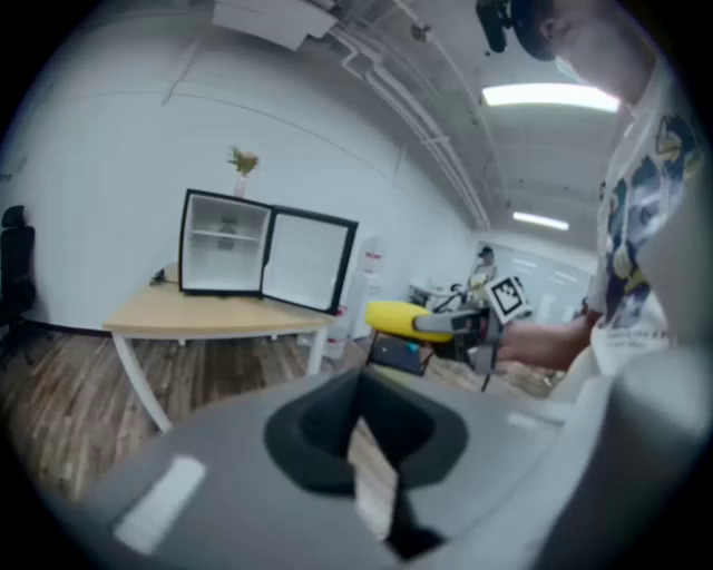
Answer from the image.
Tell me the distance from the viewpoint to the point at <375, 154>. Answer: roughly 5.9 feet
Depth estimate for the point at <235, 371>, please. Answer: roughly 3.5 feet
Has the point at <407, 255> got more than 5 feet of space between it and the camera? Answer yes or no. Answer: yes
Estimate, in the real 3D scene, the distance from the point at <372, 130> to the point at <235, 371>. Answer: roughly 9.6 feet
